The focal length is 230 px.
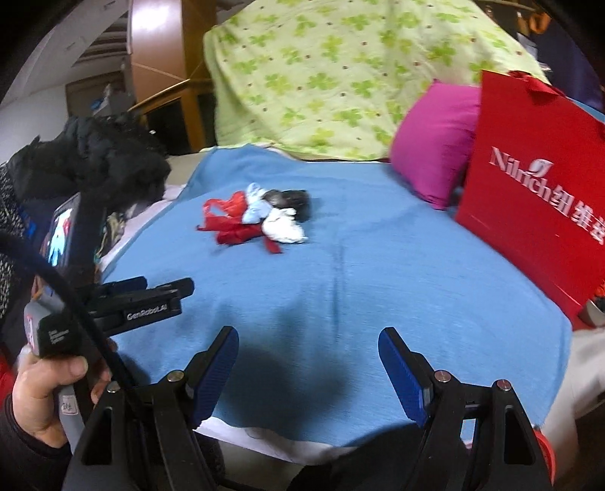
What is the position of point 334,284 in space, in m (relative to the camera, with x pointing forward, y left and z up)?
(0.314, -0.039, -0.024)

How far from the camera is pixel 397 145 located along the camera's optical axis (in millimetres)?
583

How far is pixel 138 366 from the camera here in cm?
24.4

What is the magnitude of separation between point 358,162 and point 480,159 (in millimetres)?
540

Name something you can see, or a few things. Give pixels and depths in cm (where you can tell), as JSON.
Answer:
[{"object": "magenta pillow", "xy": [431, 147], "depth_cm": 42.8}, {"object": "glossy red paper bag", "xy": [529, 196]}]

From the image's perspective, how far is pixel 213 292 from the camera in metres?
0.327

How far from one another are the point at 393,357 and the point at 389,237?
321 mm

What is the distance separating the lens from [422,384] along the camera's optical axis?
6.8cm

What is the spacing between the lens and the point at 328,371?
0.747 ft

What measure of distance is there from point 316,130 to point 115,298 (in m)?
0.949

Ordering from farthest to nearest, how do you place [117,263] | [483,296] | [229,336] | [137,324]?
[117,263] → [483,296] → [137,324] → [229,336]

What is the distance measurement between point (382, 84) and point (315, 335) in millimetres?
1046

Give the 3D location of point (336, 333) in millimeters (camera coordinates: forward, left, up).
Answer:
(260, -35, -77)

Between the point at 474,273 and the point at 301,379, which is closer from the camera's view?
the point at 301,379

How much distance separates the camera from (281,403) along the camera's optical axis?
21.1 centimetres

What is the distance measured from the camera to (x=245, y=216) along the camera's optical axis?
1.238ft

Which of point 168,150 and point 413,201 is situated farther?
point 168,150

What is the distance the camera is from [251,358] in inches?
9.69
